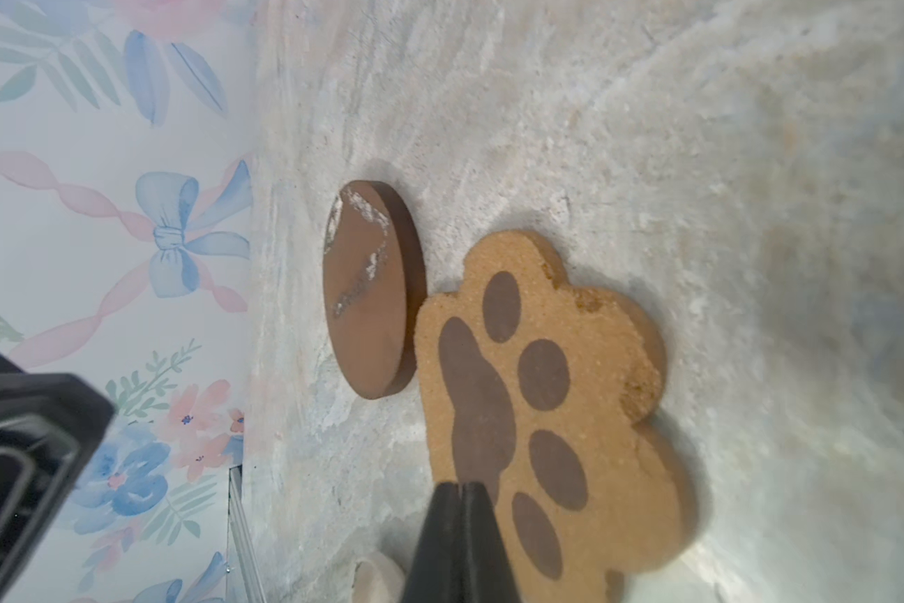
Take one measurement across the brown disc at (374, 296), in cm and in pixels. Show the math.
Real size ≈ 10.3 cm
Edges: (374, 181), (374, 398)
Apparent size = 398 − 181 = 217 px
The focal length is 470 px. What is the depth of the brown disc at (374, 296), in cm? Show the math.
Distance = focal length × real size ÷ apparent size = 470 × 10.3 ÷ 217 = 22.3 cm
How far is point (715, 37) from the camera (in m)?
0.108
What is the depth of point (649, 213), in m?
0.124
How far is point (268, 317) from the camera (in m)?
0.462
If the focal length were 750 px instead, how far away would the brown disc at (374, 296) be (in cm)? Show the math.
Distance = focal length × real size ÷ apparent size = 750 × 10.3 ÷ 217 = 35.6 cm
